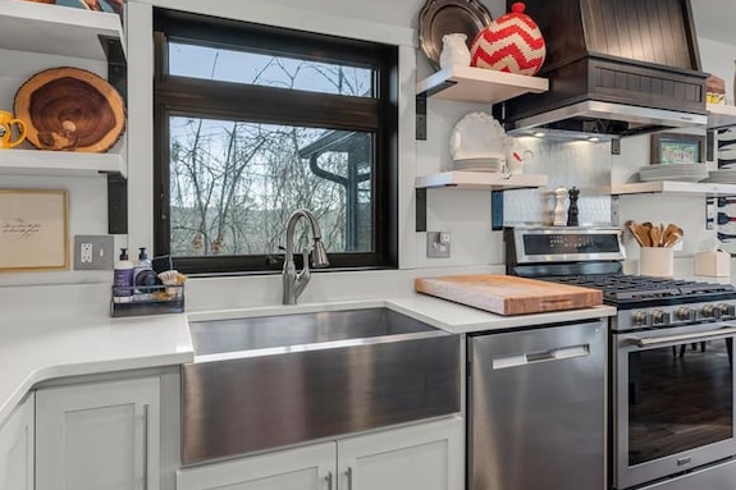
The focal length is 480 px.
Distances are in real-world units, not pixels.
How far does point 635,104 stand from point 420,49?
96cm

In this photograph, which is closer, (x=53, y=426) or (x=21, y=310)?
(x=53, y=426)

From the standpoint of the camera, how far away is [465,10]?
2.28 m

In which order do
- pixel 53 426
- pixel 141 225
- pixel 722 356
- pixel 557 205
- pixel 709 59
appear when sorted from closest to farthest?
pixel 53 426, pixel 141 225, pixel 722 356, pixel 557 205, pixel 709 59

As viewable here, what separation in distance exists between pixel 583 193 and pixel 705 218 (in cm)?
110

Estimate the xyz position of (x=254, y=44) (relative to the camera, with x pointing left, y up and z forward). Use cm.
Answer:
(48, 85, 200)

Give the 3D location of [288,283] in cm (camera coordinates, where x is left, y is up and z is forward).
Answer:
(31, -15, 189)

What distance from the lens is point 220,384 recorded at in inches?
48.4

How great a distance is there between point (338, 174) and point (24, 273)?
4.12ft

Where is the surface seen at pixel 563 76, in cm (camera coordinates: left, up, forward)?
(-84, 73, 207)

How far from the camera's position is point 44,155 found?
1333 mm

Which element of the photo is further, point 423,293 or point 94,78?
point 423,293

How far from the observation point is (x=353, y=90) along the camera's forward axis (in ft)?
7.21

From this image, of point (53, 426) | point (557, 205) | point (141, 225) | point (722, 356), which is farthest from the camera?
point (557, 205)

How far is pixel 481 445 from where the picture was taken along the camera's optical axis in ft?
5.17

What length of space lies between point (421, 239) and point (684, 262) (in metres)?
1.83

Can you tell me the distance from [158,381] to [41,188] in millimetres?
887

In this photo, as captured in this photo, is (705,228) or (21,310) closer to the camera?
(21,310)

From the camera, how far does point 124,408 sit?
3.83 ft

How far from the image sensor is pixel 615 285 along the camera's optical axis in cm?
206

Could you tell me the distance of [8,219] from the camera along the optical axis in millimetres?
1550

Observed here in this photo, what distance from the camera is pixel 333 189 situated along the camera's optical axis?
2176 mm

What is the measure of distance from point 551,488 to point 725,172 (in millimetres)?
2255
